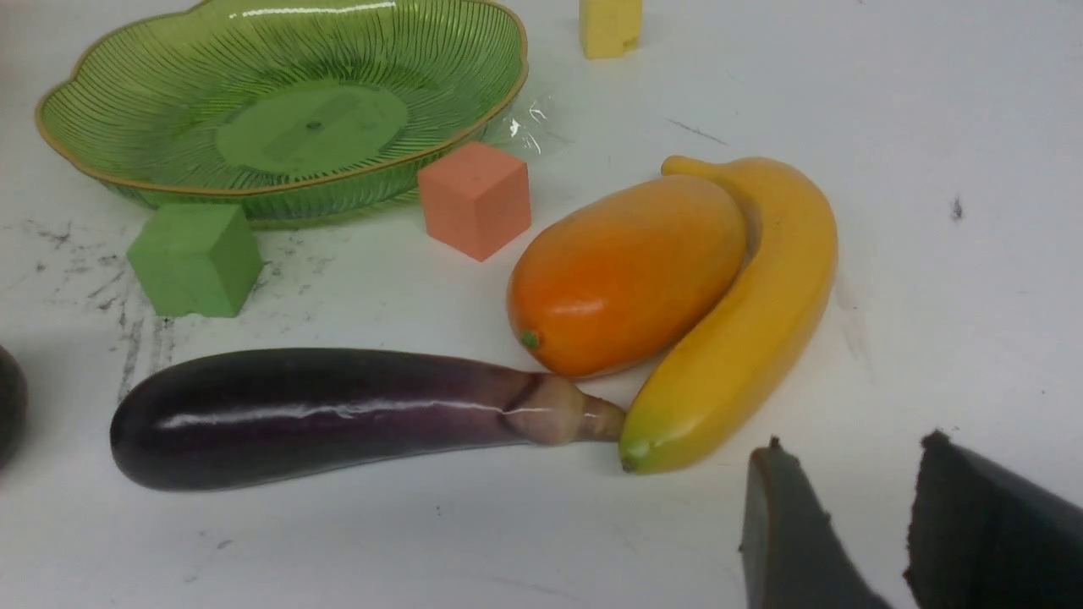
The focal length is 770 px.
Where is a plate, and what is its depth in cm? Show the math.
Pixel: (338, 190)
Edges: (35, 114), (501, 114)
Apparent span = 501 - 35 = 466 px
Physical span ≈ 22.6 cm
Depth = focal length * physical span / apparent span = 770 * 22.6 / 466 = 37.3 cm
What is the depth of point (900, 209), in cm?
36.7
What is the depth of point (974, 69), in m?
0.466
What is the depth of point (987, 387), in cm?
28.6
